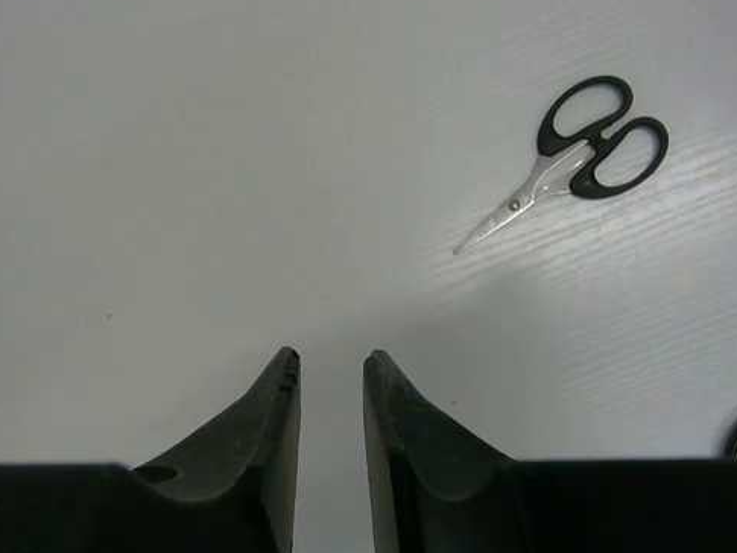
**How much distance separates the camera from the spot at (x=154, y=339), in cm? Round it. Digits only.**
35

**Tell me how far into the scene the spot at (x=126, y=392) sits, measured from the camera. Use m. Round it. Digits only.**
0.36

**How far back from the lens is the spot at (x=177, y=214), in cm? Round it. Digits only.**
35

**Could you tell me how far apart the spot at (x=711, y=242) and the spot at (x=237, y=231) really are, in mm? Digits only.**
245

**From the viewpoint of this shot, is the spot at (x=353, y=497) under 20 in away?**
yes

